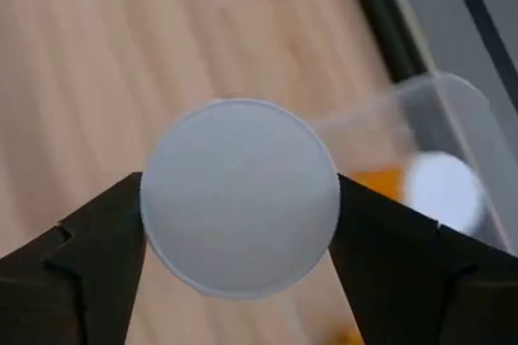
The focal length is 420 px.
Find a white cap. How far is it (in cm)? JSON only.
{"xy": [242, 184], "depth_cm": 9.1}
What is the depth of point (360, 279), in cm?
8.5
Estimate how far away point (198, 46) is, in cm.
29.2
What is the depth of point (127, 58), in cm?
28.2
